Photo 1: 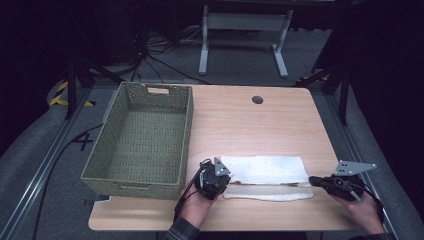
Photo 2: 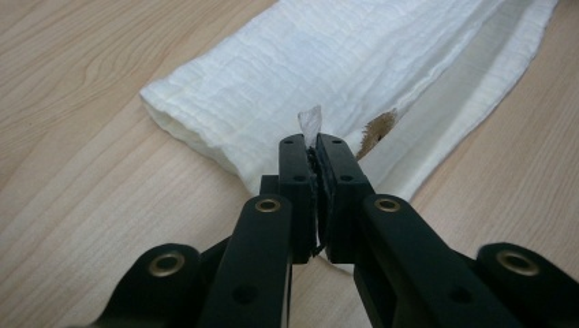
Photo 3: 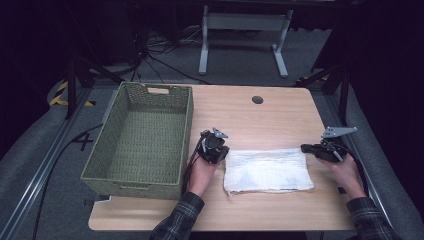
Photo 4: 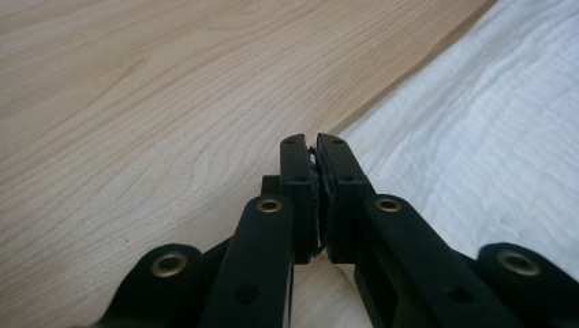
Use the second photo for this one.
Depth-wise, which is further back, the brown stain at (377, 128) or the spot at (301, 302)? the brown stain at (377, 128)
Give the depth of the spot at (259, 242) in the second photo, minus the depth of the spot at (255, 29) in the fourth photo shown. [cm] -12.6 cm
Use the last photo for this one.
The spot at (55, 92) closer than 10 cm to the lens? no
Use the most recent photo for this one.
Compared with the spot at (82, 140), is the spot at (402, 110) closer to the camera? no
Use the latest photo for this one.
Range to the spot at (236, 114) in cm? 16.1 cm
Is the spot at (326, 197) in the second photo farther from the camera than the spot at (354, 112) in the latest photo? no
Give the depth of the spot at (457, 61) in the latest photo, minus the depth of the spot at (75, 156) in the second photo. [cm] 4.6 cm
